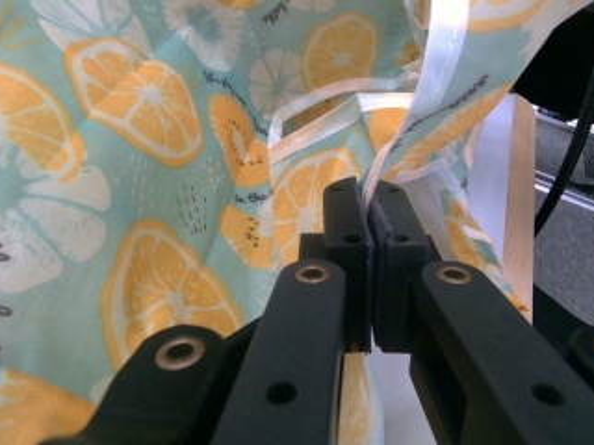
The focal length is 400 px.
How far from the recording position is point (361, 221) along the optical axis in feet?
0.308

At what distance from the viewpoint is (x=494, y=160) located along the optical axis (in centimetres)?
32.0

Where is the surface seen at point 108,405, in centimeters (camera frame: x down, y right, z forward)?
(2.4, -2.4, 5.4)

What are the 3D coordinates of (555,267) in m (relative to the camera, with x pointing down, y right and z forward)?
(0.117, 0.667, 0.979)

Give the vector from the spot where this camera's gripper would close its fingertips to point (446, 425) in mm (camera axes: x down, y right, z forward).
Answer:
(39, 11, -42)

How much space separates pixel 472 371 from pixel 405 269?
0.031 meters

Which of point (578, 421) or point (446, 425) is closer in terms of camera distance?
point (578, 421)

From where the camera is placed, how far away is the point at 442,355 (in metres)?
0.069

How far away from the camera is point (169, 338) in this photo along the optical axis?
0.213 ft

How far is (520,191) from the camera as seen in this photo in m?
0.307

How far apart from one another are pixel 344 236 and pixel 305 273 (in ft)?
0.047

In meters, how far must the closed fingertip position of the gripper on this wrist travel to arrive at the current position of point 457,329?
0.052

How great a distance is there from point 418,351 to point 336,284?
0.077 feet

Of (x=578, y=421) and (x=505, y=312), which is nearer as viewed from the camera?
(x=578, y=421)

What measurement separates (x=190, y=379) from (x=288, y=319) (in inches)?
0.67

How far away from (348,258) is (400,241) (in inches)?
0.47

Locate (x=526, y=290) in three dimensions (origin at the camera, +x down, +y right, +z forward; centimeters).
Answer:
(4.5, 15.4, 25.6)

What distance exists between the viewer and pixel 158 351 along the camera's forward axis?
0.062 metres

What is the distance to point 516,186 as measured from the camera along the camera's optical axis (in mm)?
309

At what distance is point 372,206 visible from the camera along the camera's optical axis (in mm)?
104

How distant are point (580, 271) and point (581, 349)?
3.817ft

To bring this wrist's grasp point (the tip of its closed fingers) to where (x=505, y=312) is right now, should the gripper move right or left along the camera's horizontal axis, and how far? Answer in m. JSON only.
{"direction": "right", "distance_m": 0.020}

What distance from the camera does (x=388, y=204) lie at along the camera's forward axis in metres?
0.100
